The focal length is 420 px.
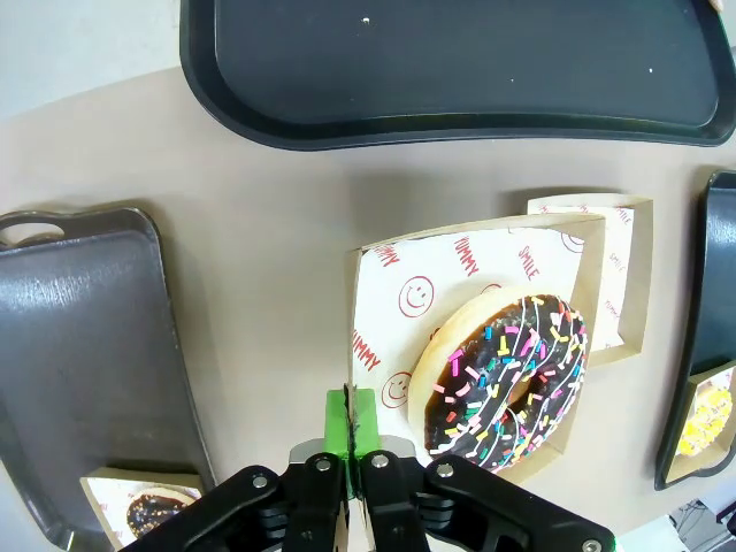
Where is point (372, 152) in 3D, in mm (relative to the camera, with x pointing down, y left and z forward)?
(-98, -8, 299)

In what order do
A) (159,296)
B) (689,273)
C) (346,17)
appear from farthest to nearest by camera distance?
(689,273), (159,296), (346,17)

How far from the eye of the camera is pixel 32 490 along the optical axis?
1.113ft

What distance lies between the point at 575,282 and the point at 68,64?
40.4cm

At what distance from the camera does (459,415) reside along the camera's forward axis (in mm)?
157

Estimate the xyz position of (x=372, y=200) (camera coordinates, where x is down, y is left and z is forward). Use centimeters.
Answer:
(-6.2, -0.9, 30.7)

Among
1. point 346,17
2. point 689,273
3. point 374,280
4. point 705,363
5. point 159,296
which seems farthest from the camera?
point 705,363

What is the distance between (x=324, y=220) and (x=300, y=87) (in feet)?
0.332

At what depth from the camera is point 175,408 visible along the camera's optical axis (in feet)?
1.074

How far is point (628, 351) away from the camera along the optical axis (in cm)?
33.8

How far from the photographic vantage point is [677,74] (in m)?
0.290

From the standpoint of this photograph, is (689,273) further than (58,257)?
Yes

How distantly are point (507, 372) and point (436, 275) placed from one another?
5.2 cm

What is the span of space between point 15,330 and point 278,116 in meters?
0.316

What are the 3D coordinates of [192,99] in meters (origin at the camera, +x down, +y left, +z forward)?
(-0.140, 0.127, 0.278)

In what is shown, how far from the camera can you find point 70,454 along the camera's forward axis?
1.086ft

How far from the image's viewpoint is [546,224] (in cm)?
16.0

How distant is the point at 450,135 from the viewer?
11.56 inches

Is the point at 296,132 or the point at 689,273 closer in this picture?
the point at 296,132

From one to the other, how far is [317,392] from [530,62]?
325mm

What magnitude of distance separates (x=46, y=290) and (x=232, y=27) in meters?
0.271

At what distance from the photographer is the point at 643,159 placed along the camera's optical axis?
1.033 feet
